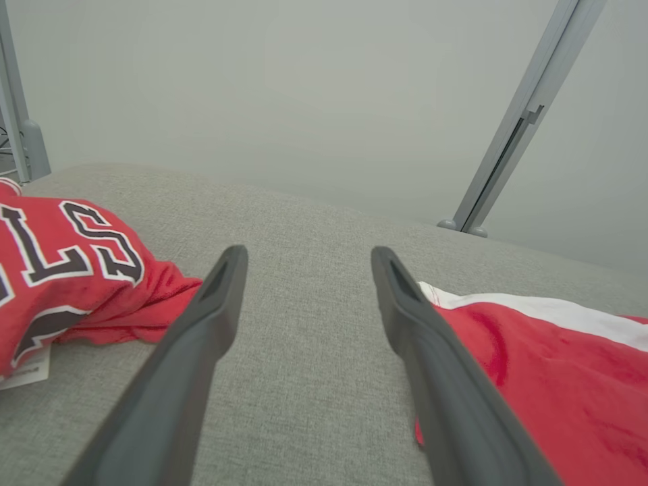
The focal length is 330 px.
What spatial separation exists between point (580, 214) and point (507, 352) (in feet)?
2.09

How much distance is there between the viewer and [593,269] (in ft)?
1.37

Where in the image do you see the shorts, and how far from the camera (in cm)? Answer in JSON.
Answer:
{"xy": [599, 391], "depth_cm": 20.6}

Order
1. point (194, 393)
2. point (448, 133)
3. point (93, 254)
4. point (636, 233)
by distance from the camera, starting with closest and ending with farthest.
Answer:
point (194, 393), point (93, 254), point (448, 133), point (636, 233)

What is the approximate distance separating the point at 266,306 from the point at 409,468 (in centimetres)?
13.2

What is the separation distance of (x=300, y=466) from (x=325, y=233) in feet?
0.71

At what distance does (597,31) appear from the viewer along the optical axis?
510 millimetres

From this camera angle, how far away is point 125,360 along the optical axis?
191 mm

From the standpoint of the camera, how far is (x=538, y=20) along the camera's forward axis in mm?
514

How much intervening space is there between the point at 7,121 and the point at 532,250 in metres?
1.13

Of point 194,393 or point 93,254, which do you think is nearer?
point 194,393

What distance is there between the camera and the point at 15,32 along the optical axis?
0.60m

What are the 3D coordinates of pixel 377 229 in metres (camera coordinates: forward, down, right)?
(0.381, -0.015, 0.061)

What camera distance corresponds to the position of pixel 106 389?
0.580 feet

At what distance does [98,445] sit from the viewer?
53 millimetres

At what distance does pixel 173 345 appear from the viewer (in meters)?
0.07

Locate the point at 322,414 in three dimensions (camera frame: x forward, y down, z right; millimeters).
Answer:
(188, 96, -1)

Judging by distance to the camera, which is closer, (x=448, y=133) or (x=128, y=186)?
(x=128, y=186)
